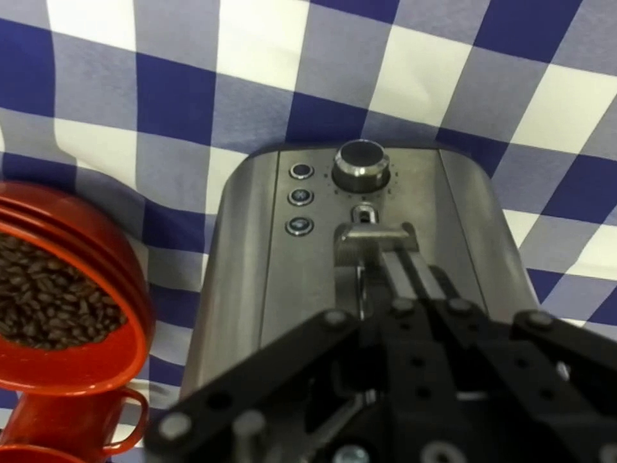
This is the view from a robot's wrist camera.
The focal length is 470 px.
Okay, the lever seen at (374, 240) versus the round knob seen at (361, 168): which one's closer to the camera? The lever
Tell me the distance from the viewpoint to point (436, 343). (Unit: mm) 104 millimeters
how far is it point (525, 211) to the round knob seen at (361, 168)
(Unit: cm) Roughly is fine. 13 centimeters
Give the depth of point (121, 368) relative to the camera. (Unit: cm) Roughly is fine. 29 centimeters
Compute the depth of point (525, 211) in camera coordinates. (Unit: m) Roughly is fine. 0.28 meters
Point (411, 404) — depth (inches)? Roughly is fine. 3 inches
